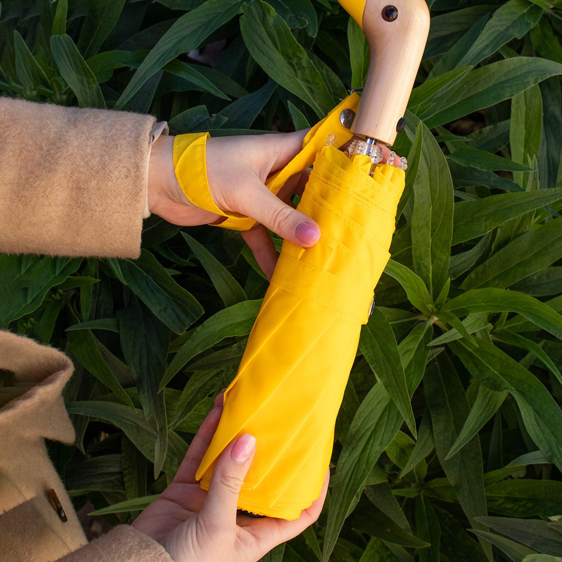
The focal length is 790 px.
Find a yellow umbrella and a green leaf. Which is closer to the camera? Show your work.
Yellow umbrella: pixel (311, 308), depth ≈ 45.2 cm
Green leaf: pixel (446, 434), depth ≈ 58.0 cm
Compare the depths: 45.2 < 58.0
Closer: yellow umbrella
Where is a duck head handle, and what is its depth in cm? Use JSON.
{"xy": [387, 47], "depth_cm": 45.6}
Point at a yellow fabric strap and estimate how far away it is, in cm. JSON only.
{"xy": [276, 182], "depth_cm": 51.2}
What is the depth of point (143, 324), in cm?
62.2
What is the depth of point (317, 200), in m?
0.462
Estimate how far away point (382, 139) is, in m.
0.462
